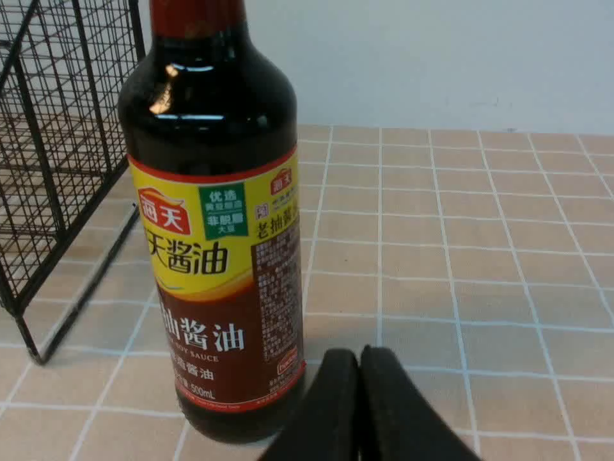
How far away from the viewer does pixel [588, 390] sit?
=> approx. 32.5 cm
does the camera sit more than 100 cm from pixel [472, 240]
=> no
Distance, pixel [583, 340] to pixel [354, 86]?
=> approx. 33.7 cm
